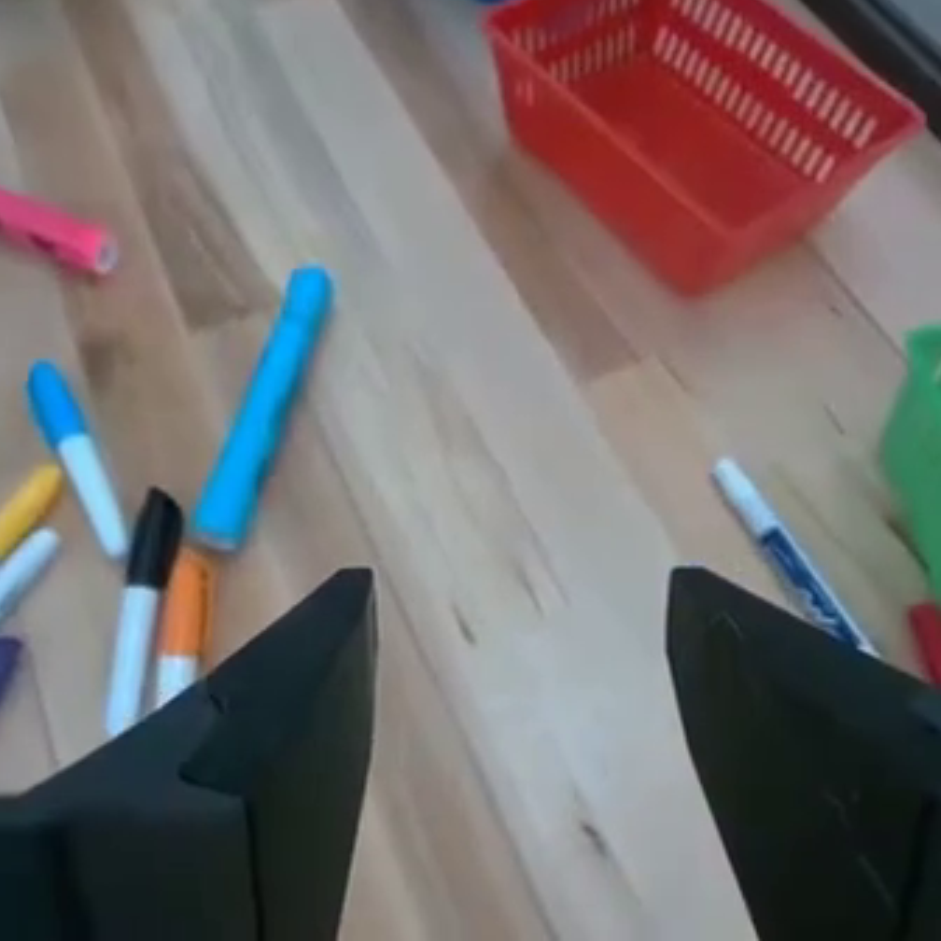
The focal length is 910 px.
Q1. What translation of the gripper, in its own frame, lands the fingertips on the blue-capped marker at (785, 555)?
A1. 0.112 m right, 0.093 m down, 0.188 m forward

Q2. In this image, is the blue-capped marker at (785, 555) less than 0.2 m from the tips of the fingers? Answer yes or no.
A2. no

